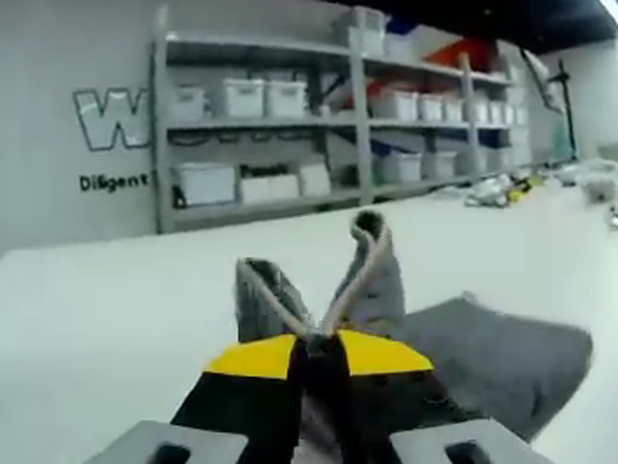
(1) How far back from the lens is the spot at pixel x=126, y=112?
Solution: 249.6 centimeters
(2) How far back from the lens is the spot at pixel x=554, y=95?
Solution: 175.4 centimeters
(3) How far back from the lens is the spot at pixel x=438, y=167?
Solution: 343.3 centimeters
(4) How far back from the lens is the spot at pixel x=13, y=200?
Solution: 204.7 centimeters
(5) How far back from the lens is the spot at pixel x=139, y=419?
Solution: 25.0 centimeters
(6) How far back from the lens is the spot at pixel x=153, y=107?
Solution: 260.1 centimeters
